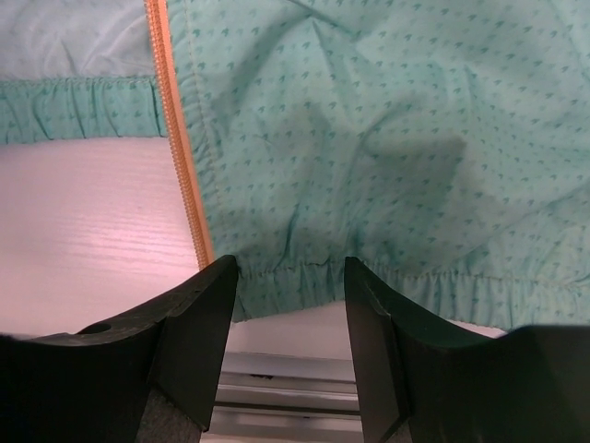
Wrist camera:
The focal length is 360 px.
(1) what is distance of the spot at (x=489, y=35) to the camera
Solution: 12.1 centimetres, roughly.
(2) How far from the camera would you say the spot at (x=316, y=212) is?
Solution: About 13.6 centimetres from the camera.
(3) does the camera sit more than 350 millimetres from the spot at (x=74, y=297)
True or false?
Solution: false
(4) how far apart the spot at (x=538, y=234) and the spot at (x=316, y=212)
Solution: approx 8.8 centimetres
